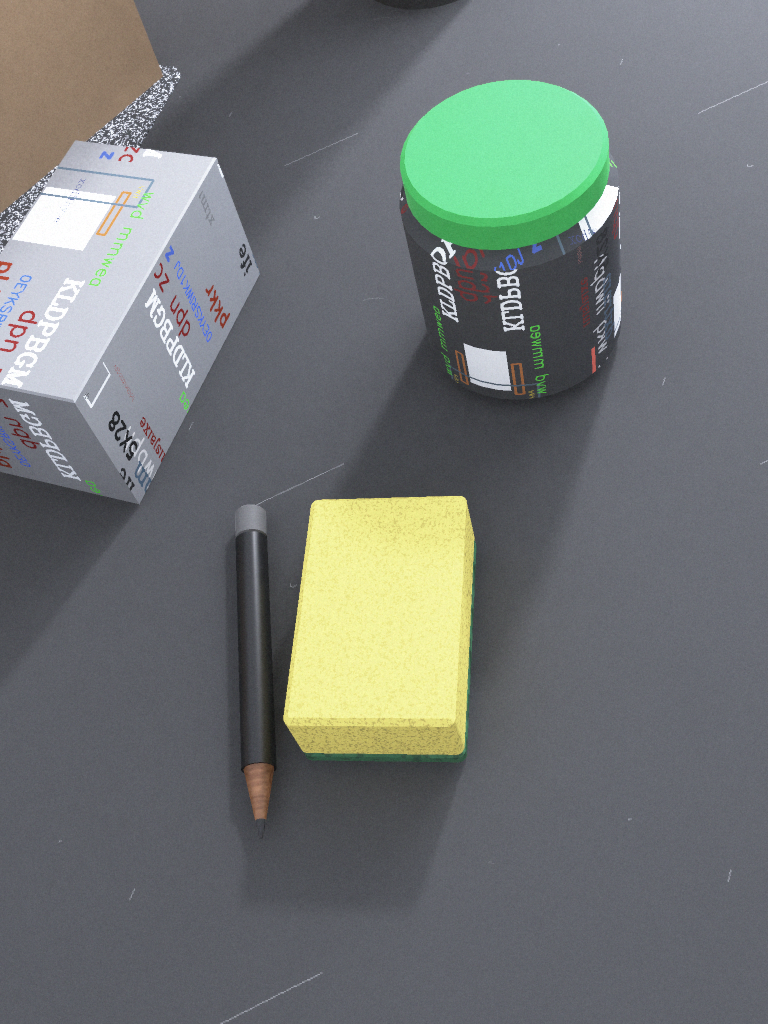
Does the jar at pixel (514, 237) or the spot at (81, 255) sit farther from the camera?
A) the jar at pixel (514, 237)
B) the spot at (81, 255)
B) the spot at (81, 255)
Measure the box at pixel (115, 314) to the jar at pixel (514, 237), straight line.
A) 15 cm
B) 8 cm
A) 15 cm
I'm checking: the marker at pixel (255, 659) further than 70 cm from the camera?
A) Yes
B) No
B) No
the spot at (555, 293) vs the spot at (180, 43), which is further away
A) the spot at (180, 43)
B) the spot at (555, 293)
A) the spot at (180, 43)
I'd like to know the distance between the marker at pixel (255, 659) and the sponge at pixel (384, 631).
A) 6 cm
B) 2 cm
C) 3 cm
A) 6 cm
